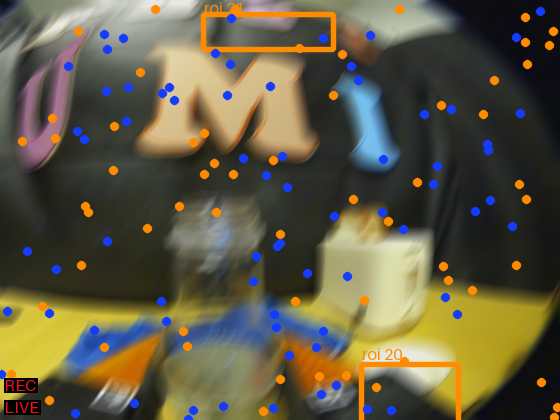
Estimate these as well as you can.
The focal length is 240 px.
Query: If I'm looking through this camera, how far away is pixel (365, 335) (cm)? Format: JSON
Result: {"result_cm": 29.2}
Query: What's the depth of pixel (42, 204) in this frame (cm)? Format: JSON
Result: {"result_cm": 27.7}
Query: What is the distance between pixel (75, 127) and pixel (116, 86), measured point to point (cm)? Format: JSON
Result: {"result_cm": 12.9}
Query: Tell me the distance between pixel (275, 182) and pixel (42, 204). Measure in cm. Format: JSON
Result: {"result_cm": 46.9}
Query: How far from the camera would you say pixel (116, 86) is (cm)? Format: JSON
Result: {"result_cm": 32.4}
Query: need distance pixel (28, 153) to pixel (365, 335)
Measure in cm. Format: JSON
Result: {"result_cm": 73.1}
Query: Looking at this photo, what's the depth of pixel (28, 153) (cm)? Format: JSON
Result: {"result_cm": 25.5}
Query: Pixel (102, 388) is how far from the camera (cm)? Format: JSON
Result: {"result_cm": 4.2}
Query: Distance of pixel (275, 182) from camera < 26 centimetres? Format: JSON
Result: {"result": false}
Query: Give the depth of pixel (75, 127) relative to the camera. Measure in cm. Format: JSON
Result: {"result_cm": 29.6}
